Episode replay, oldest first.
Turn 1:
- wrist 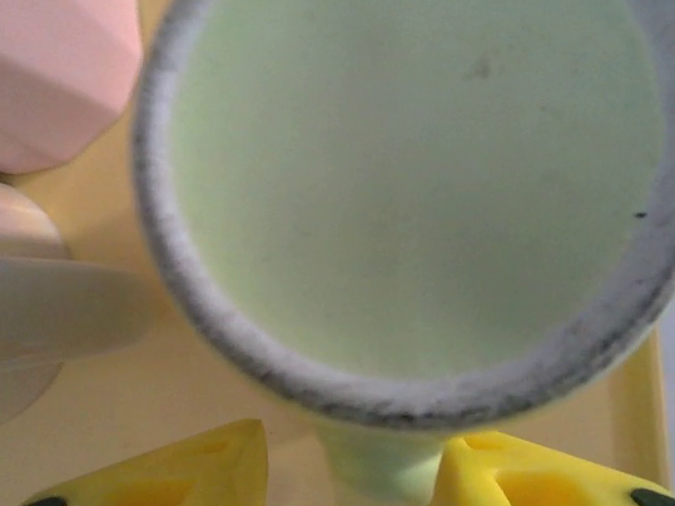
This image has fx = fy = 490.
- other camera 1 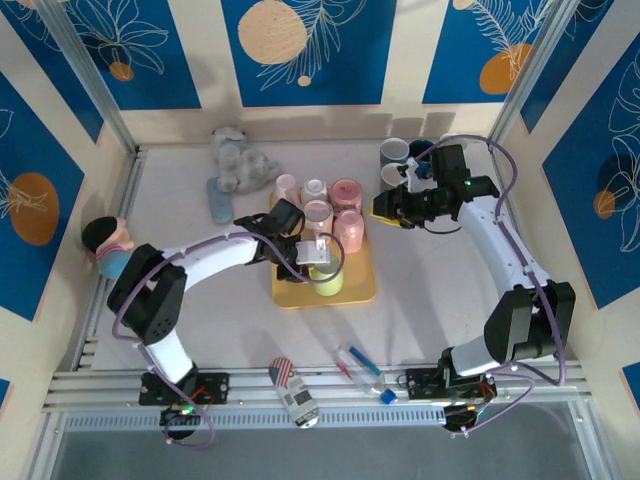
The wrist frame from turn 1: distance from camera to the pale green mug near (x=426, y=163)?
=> Its depth is about 2.0 inches.
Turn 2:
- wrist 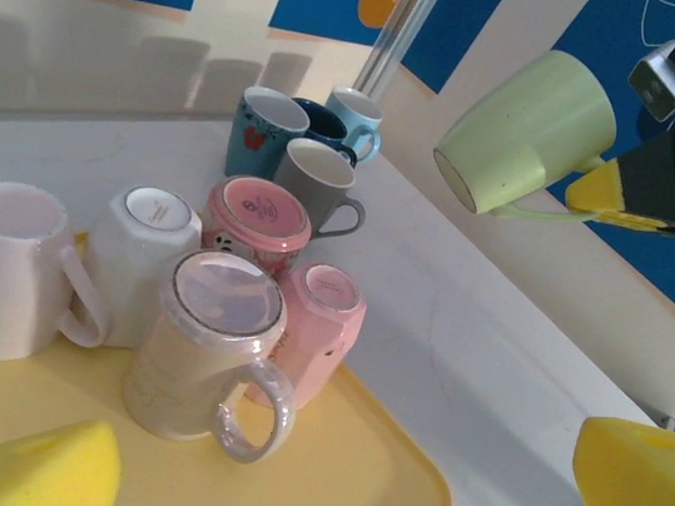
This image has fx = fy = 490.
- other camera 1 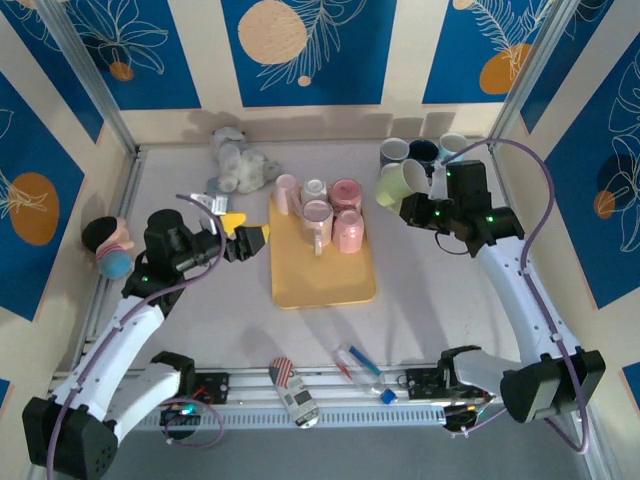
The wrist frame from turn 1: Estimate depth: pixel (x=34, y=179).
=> The depth is 6.4 inches.
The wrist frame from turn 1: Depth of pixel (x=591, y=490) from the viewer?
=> The depth is 2.5 inches.
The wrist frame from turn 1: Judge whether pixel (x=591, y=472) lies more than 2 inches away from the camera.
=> Yes
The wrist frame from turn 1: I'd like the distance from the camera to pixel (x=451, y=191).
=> I'd estimate 2.0 inches.
